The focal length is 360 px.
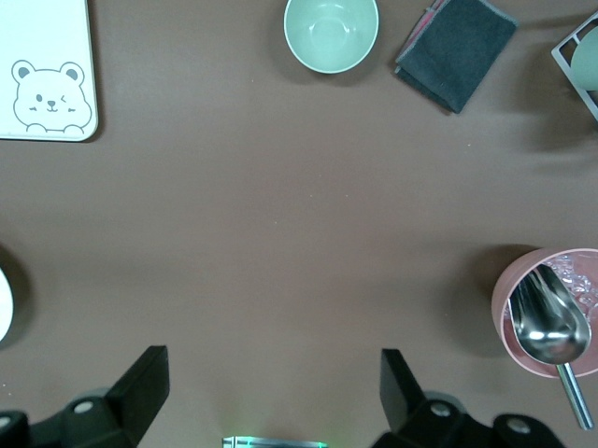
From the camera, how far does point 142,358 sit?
13.5 cm

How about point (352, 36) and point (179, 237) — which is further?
point (179, 237)

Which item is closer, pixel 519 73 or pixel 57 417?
pixel 57 417

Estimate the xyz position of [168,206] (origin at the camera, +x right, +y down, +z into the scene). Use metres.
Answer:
(-0.204, -0.029, 0.556)

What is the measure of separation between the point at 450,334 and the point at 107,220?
579 millimetres

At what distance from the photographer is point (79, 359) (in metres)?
0.619

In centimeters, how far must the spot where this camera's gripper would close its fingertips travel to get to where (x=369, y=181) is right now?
41.2

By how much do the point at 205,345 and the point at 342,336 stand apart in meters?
0.231

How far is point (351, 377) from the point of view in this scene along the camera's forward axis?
61.1cm

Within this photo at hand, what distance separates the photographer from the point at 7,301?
56.4cm

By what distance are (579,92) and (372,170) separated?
306 millimetres

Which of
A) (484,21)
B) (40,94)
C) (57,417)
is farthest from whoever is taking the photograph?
(40,94)

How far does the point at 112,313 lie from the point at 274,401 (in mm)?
313

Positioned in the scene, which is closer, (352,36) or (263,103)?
(352,36)

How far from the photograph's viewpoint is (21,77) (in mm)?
515

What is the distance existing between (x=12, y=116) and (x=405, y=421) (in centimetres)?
66.0

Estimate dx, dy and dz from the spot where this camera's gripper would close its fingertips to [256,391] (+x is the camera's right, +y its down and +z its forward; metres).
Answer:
(-0.067, 0.228, 0.459)

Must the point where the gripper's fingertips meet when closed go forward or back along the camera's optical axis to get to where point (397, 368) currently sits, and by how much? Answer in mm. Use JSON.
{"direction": "back", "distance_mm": 35}

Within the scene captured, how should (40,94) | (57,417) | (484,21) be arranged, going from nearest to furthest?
(57,417) < (484,21) < (40,94)

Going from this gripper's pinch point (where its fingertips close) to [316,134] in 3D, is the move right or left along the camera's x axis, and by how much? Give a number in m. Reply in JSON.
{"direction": "right", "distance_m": 0.032}

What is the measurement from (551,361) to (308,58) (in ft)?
1.772

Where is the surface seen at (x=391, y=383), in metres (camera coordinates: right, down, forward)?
(0.032, 0.056, 0.128)

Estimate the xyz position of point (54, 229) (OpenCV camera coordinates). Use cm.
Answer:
(-39.1, 0.6, 56.8)

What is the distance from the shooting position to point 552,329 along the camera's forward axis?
1.677 feet

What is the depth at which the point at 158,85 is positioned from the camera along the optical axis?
51.7 centimetres

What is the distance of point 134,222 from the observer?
0.563 meters

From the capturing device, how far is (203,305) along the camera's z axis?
0.590 m
